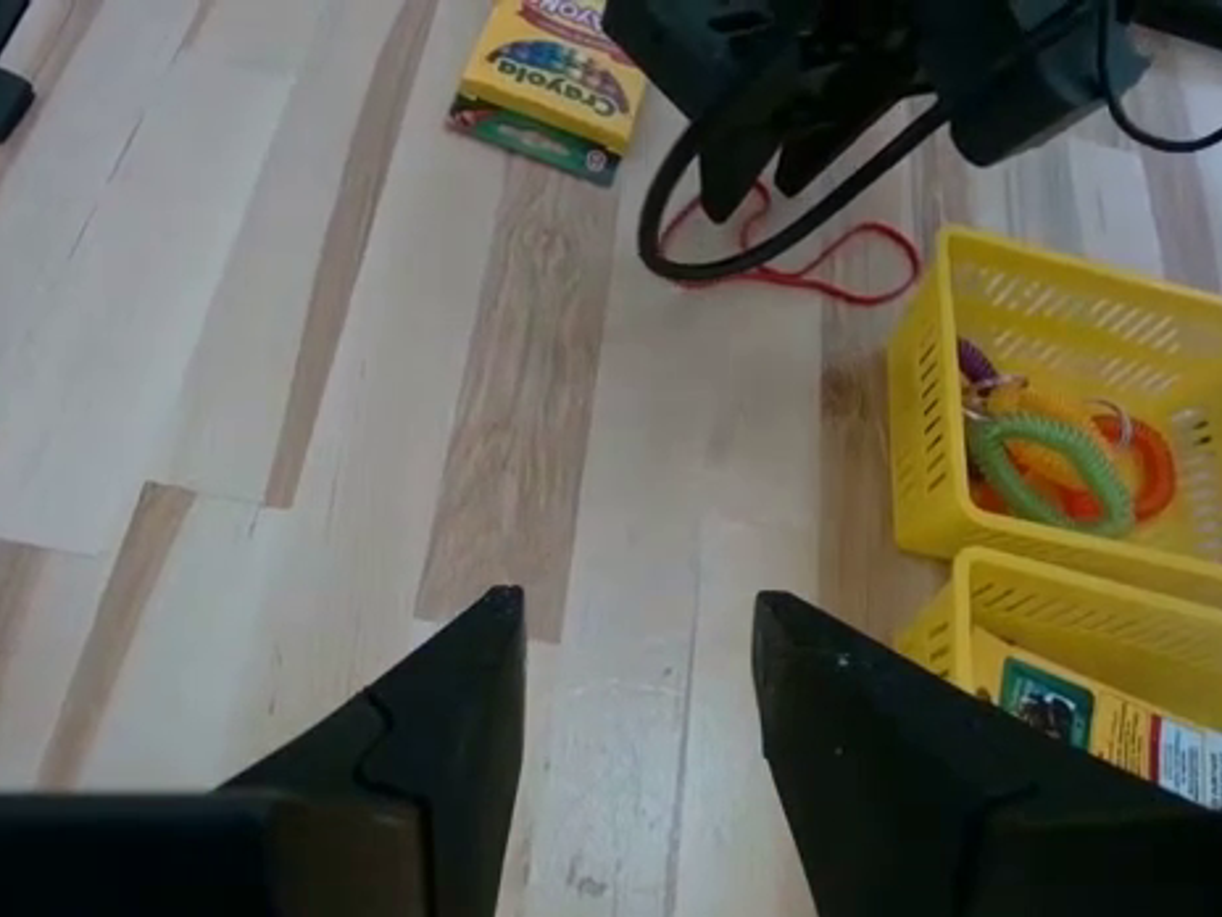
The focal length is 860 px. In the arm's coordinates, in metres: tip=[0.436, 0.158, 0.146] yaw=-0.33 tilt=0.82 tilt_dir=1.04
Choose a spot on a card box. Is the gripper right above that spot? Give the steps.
Card box: pixel (1110, 731)
Going straight down, the gripper lands at: (487, 767)
Offset right in the image: about 0.193 m
Offset up in the image: about 0.012 m
Image right, in the arm's axes = (cos(yaw), sin(yaw)) = (cos(-0.33), sin(-0.33)) = (0.946, -0.324)
Image up, in the arm's axes = (-sin(yaw), cos(yaw)) = (0.324, 0.946)
Move = offset right * image right + offset up * image up = 0.193 * (0.946, -0.324) + 0.012 * (0.324, 0.946) = (0.186, -0.051) m
Goal = tip + move = (0.436, 0.158) + (0.186, -0.051) = (0.622, 0.107) m
Distance to move = sqrt(0.186^2 + (-0.051)^2) = 0.193 m
Lined up (within 0.02 m)? 0.193 >= 0.02, so no
